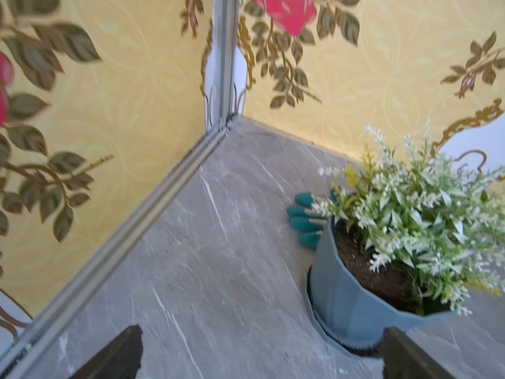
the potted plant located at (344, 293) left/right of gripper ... Right
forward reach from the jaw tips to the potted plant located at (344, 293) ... 10.3 cm
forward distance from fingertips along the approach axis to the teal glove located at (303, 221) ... 26.8 cm
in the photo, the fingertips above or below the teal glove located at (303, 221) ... Below
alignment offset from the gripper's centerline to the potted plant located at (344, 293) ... 8.0 cm right; 8.3 cm down
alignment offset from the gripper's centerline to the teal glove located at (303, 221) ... 7.3 cm right; 11.1 cm down
